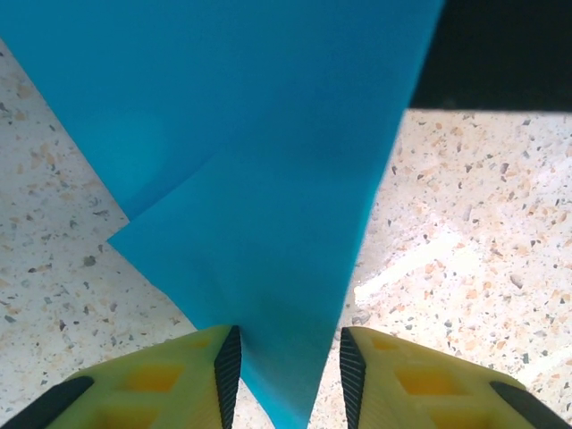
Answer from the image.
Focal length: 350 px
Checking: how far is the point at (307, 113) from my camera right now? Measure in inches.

About 3.6 inches.

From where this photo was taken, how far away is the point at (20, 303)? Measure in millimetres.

About 106 millimetres.

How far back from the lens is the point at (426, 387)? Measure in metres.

About 0.069 metres.

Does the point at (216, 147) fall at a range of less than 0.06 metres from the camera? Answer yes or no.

No.

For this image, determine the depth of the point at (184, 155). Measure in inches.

About 4.0 inches.

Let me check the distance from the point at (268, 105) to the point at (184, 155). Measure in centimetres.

About 2.9 centimetres.

